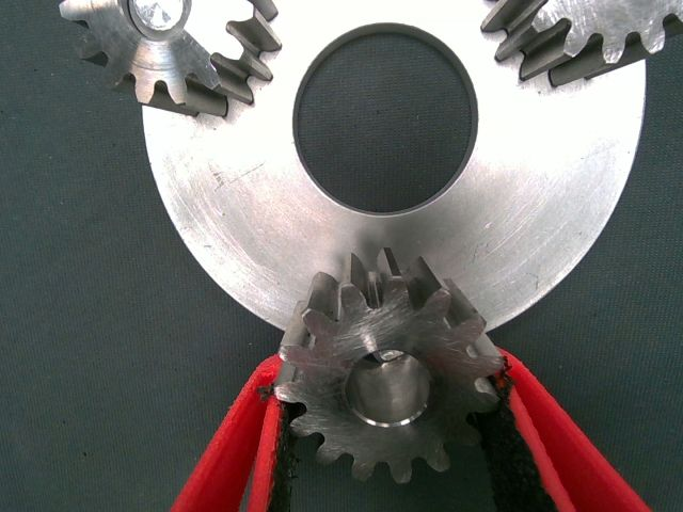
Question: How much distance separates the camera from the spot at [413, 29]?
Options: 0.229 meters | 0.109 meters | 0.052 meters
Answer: 0.109 meters

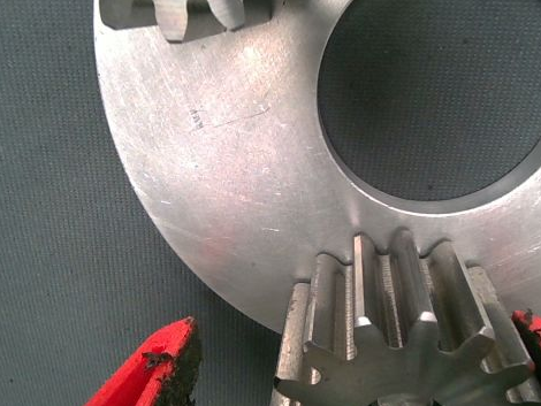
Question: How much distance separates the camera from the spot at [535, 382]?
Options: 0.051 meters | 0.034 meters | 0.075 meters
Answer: 0.075 meters

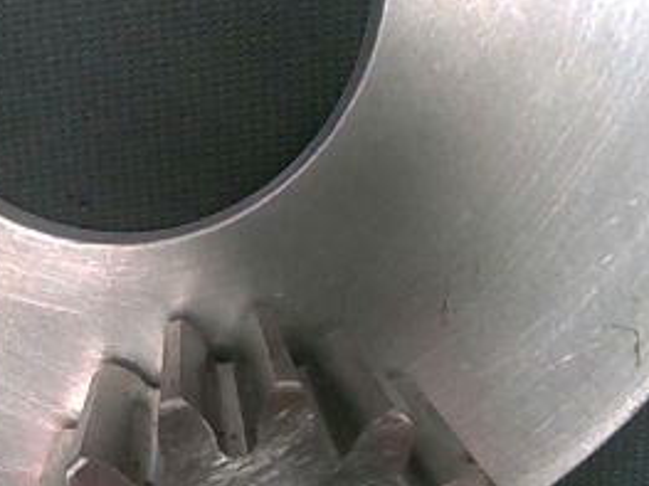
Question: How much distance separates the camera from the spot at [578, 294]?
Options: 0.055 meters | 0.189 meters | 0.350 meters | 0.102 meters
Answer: 0.102 meters

